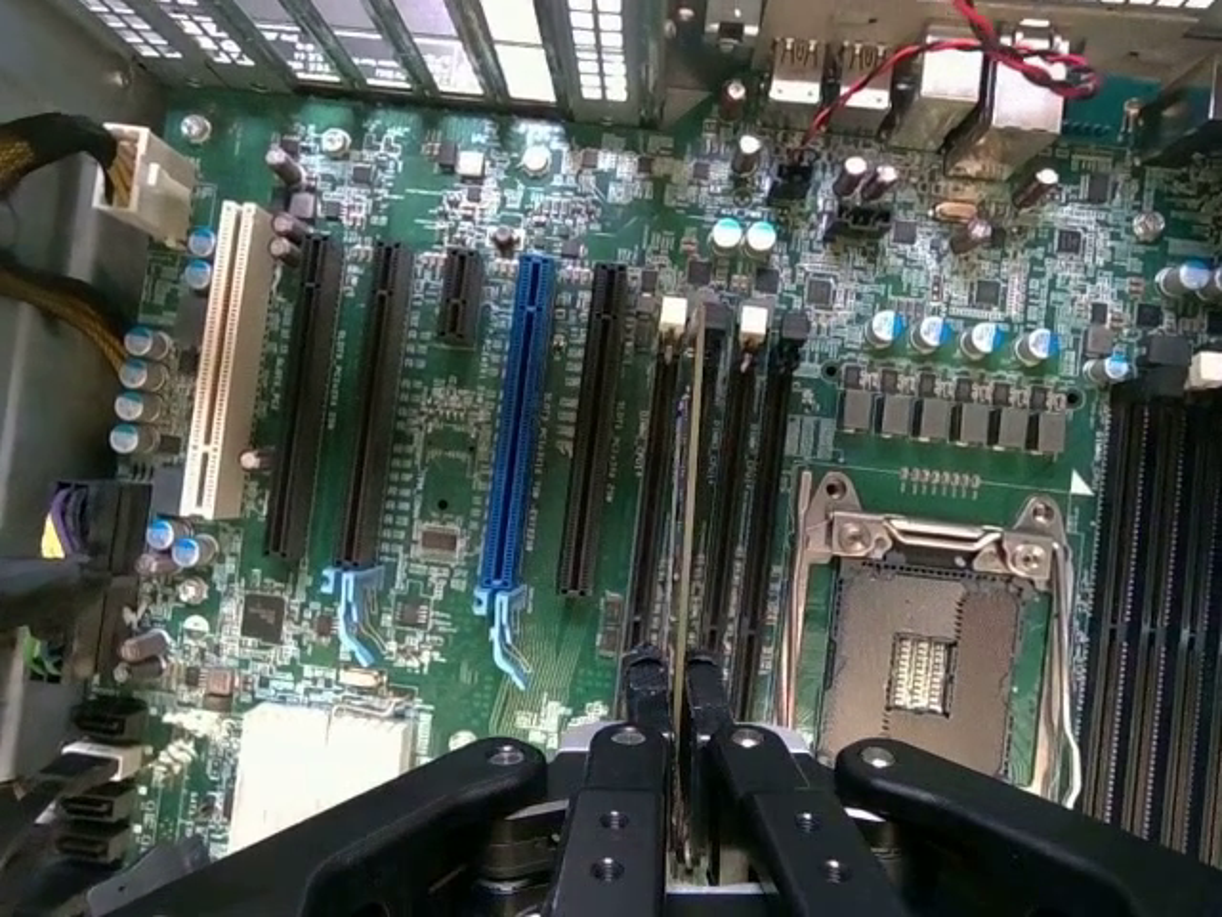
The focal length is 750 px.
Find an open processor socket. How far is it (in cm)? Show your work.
Location: (925, 642)
Opposite edges: (831, 641), (1067, 630)
Span in pixels = √((1067 − 831)² + (641 − 630)²) = 236 px
True span ≈ 6.2 cm
Distance from the camera = focal length × true span / span in pixels = 750 × 6.2 / 236 = 19.7 cm
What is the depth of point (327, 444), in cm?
21.2
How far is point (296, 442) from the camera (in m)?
0.204
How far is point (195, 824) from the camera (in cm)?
21.1
